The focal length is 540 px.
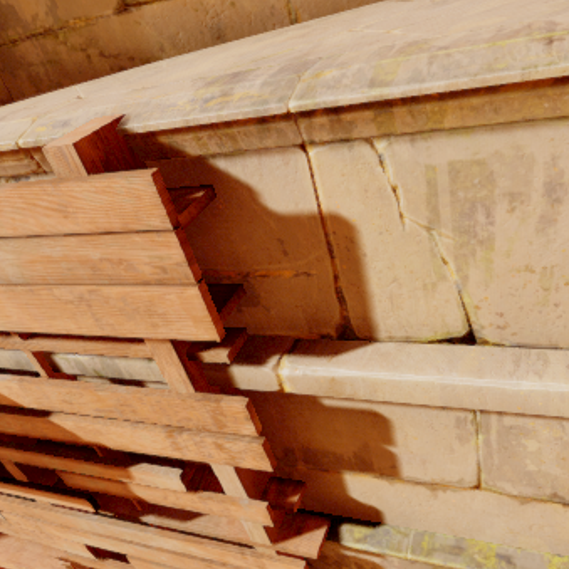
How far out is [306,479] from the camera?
268 centimetres

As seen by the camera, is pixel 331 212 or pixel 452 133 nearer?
pixel 452 133

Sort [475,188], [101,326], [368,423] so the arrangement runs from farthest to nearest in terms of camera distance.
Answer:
[368,423]
[101,326]
[475,188]

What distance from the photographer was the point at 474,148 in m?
1.48

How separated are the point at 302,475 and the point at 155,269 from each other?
1463 mm

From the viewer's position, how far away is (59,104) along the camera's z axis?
2231mm

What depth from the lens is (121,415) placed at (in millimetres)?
2398

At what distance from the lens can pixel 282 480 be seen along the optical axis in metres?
2.65

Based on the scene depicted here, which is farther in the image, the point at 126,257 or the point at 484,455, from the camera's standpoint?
the point at 484,455

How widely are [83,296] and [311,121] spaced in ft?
3.38

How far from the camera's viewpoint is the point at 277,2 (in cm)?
294

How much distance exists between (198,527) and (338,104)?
2.42m

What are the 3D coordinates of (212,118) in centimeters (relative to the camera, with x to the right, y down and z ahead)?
(-20, -47, 167)

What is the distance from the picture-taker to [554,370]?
163 centimetres

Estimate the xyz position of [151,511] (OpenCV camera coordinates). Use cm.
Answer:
(-79, 137, 312)

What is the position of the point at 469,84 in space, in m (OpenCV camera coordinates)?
(0.45, -0.47, 1.35)

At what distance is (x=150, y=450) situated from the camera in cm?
249

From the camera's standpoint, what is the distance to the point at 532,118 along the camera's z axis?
1.37m

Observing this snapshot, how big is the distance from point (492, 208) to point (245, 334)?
3.43 ft

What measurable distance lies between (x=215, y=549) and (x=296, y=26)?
2819 mm

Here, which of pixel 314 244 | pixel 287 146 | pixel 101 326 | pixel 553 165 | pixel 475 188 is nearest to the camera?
pixel 553 165

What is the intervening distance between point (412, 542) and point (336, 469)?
1.84 ft

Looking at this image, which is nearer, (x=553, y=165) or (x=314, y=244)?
(x=553, y=165)
